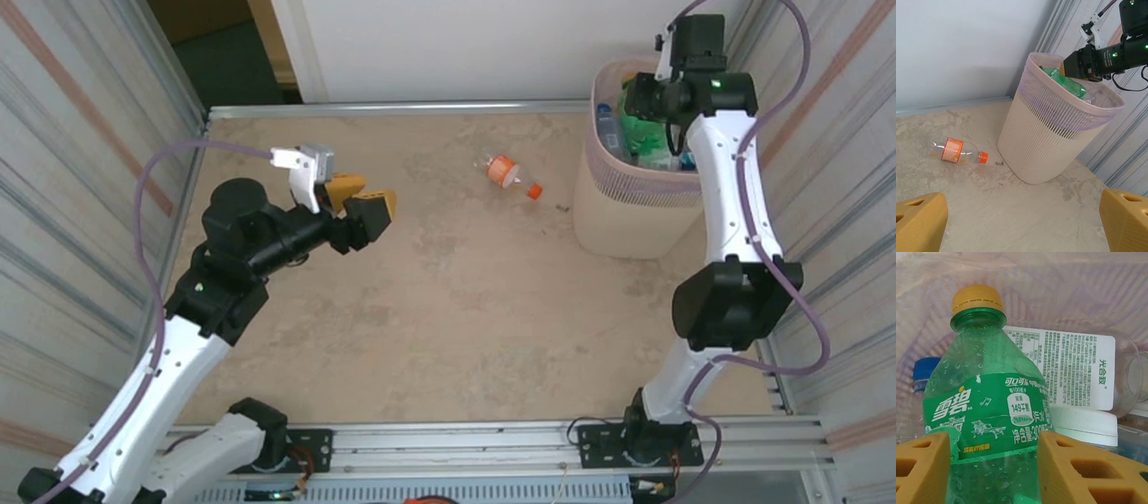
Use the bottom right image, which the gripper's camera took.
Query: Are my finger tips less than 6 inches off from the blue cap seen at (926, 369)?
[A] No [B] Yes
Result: [B]
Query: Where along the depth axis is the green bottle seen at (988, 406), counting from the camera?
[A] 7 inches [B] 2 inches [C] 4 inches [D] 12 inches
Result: [C]
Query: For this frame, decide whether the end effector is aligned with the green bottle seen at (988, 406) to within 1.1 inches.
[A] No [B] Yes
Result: [B]
